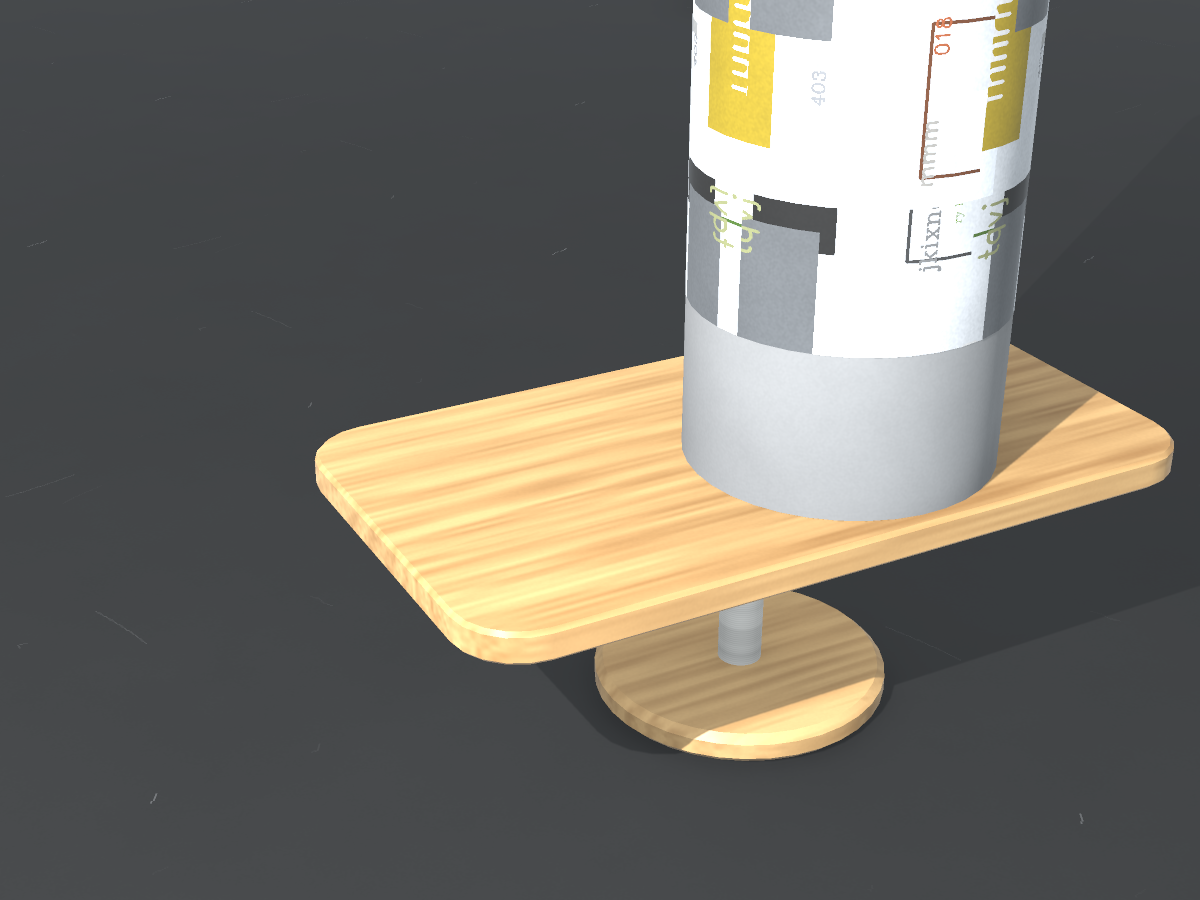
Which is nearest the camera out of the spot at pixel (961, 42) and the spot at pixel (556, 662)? The spot at pixel (961, 42).
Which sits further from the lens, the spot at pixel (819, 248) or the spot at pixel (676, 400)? The spot at pixel (676, 400).
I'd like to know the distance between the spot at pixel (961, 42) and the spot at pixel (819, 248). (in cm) About 5.1 centimeters.
